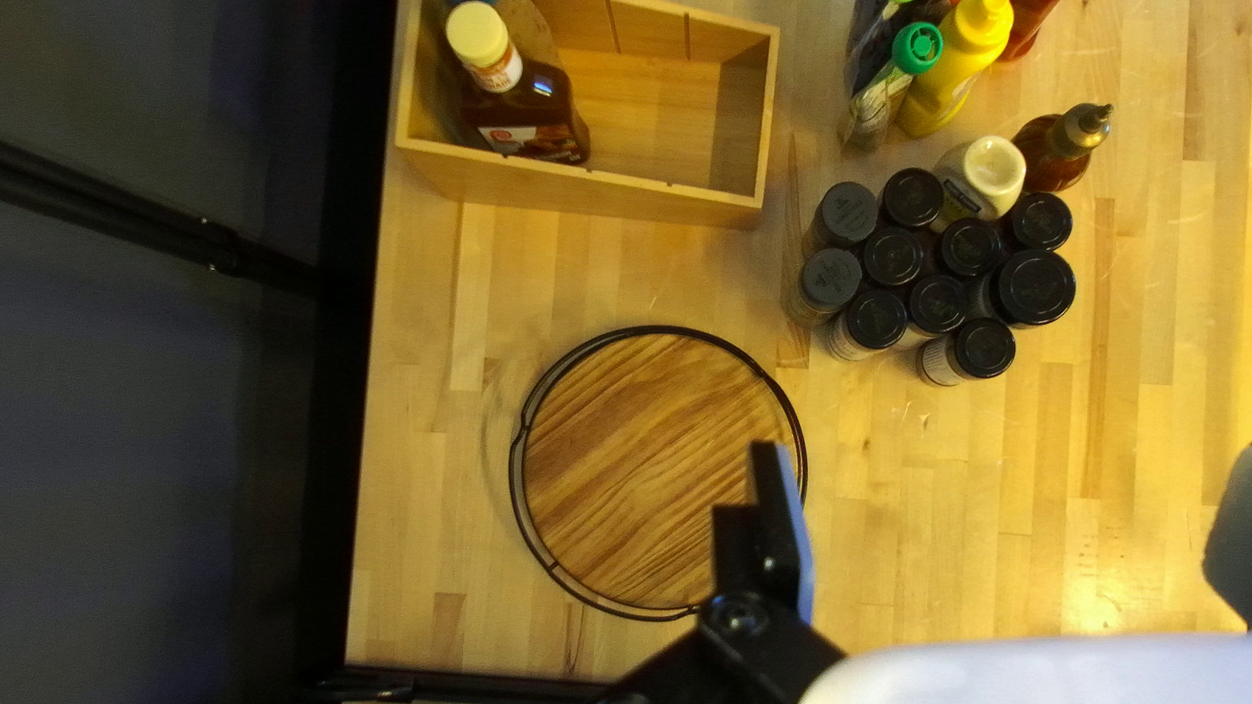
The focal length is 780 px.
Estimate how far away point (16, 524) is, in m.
0.524
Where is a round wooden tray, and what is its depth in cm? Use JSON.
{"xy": [652, 406], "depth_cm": 64.8}
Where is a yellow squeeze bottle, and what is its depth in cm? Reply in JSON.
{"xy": [928, 112], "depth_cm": 62.9}
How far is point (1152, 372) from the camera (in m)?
0.666
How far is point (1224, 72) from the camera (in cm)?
67.0
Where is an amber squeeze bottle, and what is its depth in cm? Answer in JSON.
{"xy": [1056, 140], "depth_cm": 53.6}
